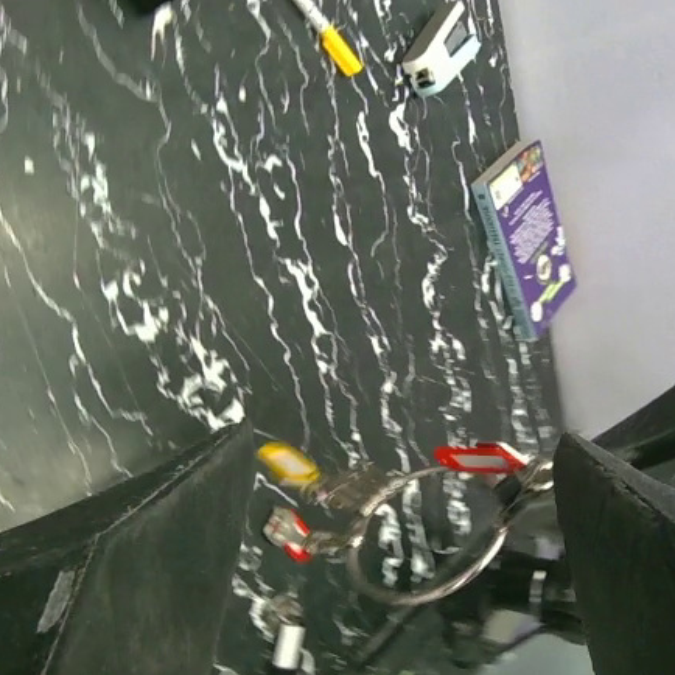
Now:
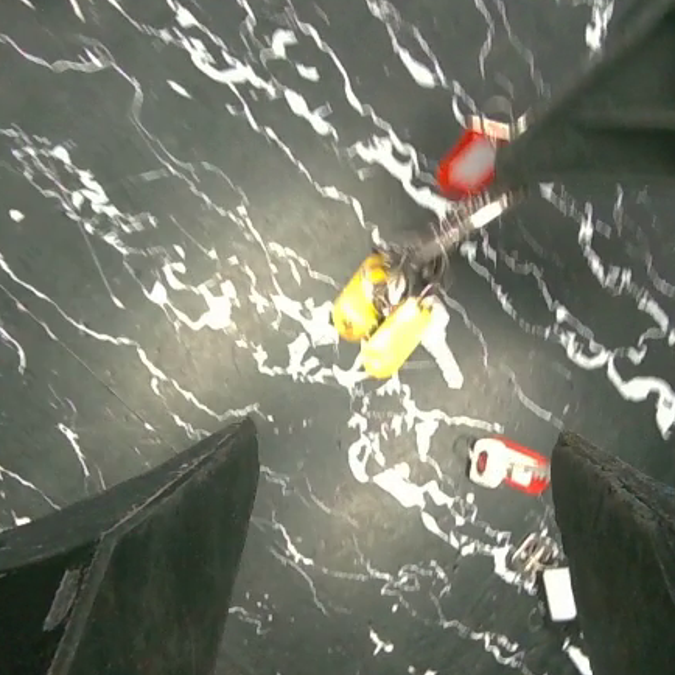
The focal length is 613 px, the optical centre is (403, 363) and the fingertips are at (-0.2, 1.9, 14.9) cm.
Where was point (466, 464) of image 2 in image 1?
[262, 522]
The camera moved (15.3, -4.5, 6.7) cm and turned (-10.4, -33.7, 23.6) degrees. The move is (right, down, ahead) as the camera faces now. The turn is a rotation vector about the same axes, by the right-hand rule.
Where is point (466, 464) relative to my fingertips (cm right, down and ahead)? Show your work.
In image 1: (262, 522)
Lens distortion: small
Without the rotation = (262, 522) rotated by (10.4, 33.7, -23.6) degrees = (681, 381)
Parallax in x = 681 − 466 = 215 px
Pixels from centre = 681 − 403 = 278 px
Depth = (focal length × move right − pixels from centre × move ahead) / parallax = (613 × 15.3 − 278 × 6.7) / 215 = (9378.9 − 1862.6) / 215 = 7516.3 / 215 = 35.0 cm
Right of the camera = (x − centre x) × depth / focal length = (466 − 403) × 35.0 / 613 = 3.6 cm
Down from the camera = (y − centre y) × depth / focal length = (464 − 363) × 35.0 / 613 = 5.8 cm
Offset = (right, down, depth) − fingertips = (3.6, 5.8, 35.0) − (-0.2, 1.9, 14.9) = (3.8, 3.9, 20.1) cm
Between the fingers? no
